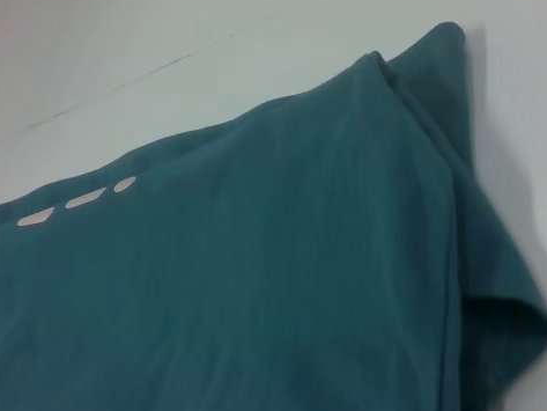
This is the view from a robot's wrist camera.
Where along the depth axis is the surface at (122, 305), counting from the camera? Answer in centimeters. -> Approximately 35.4 cm.
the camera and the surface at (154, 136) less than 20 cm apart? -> no
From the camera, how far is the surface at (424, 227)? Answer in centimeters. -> Depth: 27.7 cm.
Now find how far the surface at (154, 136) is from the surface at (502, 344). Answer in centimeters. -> Close to 27.2 cm.
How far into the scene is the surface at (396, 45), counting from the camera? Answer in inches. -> The surface at (396, 45) sits about 14.5 in away.
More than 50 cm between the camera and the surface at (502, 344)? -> no
